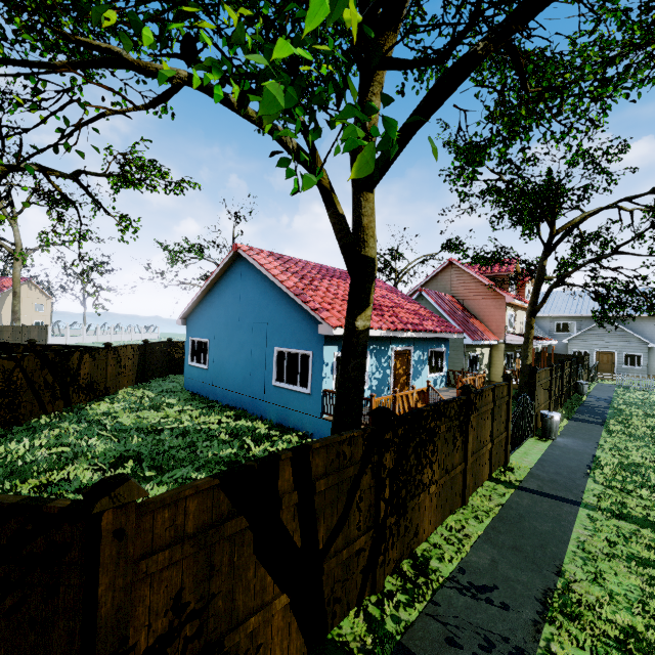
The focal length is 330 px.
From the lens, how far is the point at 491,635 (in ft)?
13.6

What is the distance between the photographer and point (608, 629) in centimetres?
428

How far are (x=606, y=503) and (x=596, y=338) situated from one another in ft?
108

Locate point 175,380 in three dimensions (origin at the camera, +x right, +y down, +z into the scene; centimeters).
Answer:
(-906, 314, 1953)

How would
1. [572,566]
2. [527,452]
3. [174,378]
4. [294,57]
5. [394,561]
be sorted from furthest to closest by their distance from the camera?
1. [174,378]
2. [527,452]
3. [572,566]
4. [394,561]
5. [294,57]

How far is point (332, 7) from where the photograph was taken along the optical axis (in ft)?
2.94

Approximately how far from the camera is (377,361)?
12.8 metres

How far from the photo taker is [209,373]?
50.9 ft

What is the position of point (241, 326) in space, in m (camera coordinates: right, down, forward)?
(-3.65, -0.02, 13.81)

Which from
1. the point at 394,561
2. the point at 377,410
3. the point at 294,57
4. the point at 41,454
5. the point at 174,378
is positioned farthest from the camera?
the point at 174,378

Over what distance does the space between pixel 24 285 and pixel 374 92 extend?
70.8 metres

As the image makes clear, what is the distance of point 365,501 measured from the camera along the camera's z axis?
446 cm

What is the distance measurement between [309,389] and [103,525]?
8817 mm

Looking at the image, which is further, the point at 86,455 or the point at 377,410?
the point at 86,455

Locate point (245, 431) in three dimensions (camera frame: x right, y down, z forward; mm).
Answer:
(-2757, 3477, 10961)

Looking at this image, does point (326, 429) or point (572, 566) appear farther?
point (326, 429)

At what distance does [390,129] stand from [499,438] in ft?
32.1

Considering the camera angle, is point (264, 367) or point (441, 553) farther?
point (264, 367)

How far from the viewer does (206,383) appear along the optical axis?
618 inches

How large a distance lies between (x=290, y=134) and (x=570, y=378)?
76.3ft

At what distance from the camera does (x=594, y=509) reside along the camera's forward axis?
7.38 meters

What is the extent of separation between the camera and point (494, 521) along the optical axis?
6.69 metres

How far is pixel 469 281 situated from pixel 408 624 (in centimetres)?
2411
